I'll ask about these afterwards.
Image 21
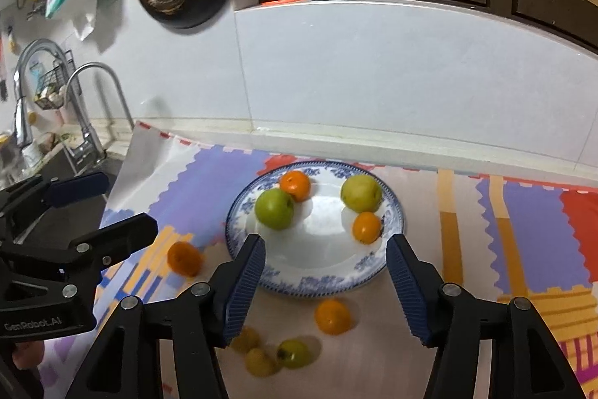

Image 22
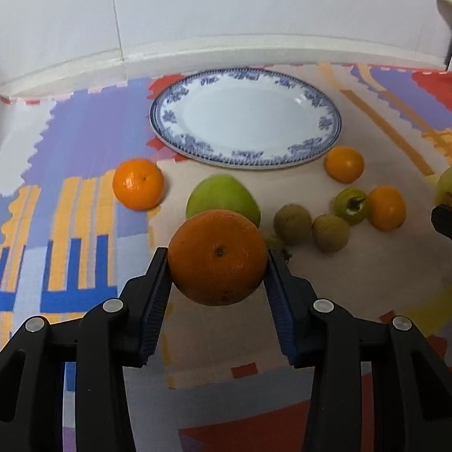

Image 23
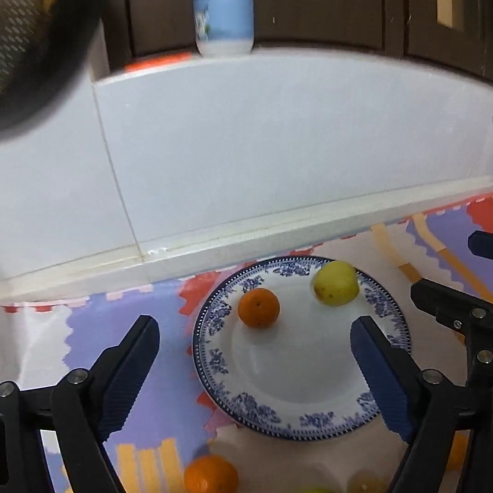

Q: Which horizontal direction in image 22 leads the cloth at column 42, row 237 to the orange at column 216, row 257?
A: Right.
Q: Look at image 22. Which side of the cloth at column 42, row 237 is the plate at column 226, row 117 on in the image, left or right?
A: Right.
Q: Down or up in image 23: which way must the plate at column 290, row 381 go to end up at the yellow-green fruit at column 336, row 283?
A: Up.
